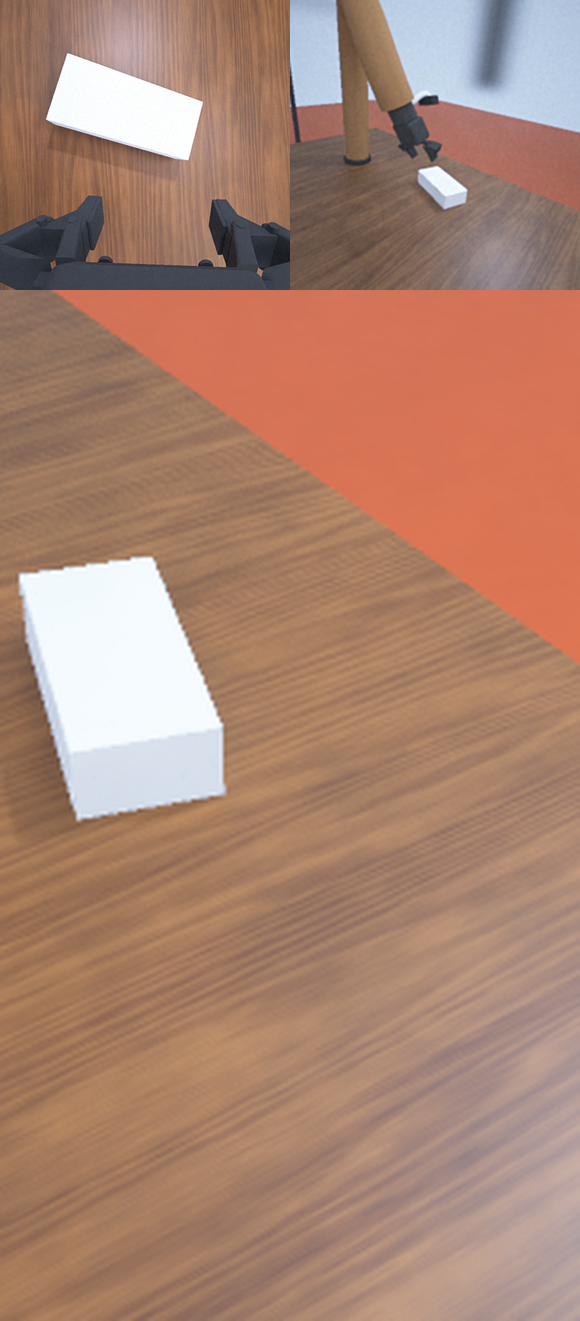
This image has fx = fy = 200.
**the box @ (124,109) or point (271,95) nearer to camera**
The box @ (124,109) is closer to the camera.

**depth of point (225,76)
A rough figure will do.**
Roughly 279 mm.

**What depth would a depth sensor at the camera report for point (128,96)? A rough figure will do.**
Estimated at 211 mm.

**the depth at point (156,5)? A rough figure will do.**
Approximately 262 mm.

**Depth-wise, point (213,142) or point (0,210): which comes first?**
point (0,210)

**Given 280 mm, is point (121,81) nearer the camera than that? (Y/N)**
Y

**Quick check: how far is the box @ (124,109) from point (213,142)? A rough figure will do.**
It's about 135 mm.

